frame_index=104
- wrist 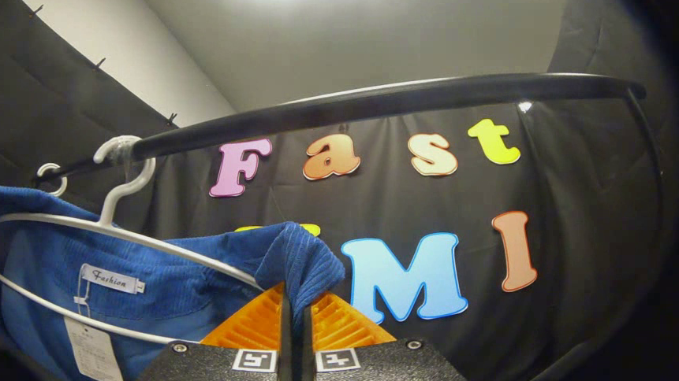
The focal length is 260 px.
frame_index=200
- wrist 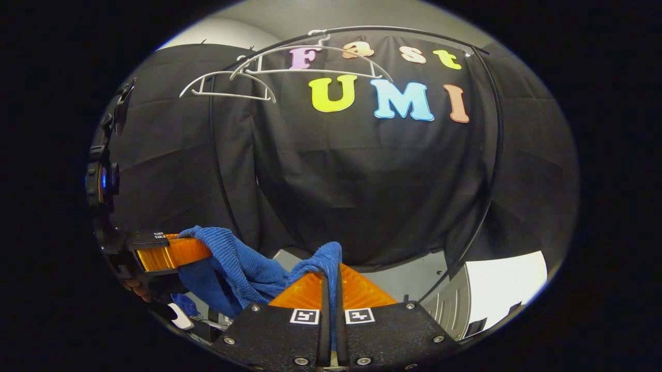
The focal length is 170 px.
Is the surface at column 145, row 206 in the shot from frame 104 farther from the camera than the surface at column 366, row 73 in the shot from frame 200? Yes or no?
Yes.
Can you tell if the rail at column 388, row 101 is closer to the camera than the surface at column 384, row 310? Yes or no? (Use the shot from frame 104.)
Yes.
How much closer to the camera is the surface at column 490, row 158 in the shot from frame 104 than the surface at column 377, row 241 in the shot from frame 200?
0.238 meters.
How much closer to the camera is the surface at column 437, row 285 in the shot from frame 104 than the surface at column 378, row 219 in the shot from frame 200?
0.365 meters.
